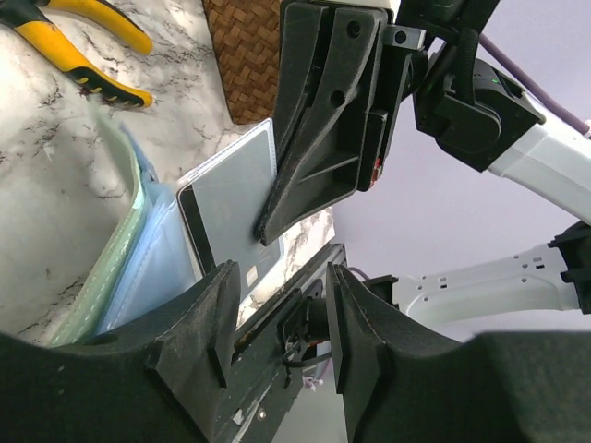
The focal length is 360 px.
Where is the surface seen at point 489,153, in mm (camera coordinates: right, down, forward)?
(151, -57, 283)

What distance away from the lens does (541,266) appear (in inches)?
15.62

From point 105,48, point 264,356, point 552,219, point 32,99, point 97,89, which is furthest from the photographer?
point 552,219

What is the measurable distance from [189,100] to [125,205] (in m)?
0.12

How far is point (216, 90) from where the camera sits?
35.8 cm

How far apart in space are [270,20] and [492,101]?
0.21 metres

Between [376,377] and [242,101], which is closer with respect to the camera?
[376,377]

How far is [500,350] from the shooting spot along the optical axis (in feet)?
0.11

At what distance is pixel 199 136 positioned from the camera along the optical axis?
0.33 meters

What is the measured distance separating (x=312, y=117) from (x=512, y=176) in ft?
0.67

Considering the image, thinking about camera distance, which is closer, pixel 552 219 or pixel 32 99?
pixel 32 99

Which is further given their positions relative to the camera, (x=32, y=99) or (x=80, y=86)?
(x=80, y=86)

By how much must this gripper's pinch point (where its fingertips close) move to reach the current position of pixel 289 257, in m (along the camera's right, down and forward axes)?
(-0.006, 0.026, 0.370)

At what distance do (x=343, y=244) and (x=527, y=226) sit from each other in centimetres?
37.1

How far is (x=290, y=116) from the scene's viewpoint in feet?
0.62

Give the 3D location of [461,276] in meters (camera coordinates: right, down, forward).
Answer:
(0.200, 0.062, 0.443)

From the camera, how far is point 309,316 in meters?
0.52

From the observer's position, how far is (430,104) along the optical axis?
264 millimetres

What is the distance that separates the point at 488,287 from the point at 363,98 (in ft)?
1.05

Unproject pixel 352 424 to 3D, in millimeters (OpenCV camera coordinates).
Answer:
(15, 54, 98)

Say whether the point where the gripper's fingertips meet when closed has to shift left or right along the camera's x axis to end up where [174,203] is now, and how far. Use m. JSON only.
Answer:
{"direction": "left", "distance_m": 0.037}

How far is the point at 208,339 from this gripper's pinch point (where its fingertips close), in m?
0.05

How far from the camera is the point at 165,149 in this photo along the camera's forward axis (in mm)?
279

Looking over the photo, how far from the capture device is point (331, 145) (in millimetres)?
212

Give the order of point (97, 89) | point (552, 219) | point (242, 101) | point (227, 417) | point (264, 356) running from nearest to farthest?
point (97, 89) → point (227, 417) → point (242, 101) → point (264, 356) → point (552, 219)

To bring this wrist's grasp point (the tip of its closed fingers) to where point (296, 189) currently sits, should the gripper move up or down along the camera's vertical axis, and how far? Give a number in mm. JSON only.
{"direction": "up", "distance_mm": 38}

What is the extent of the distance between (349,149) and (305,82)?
1.91 inches
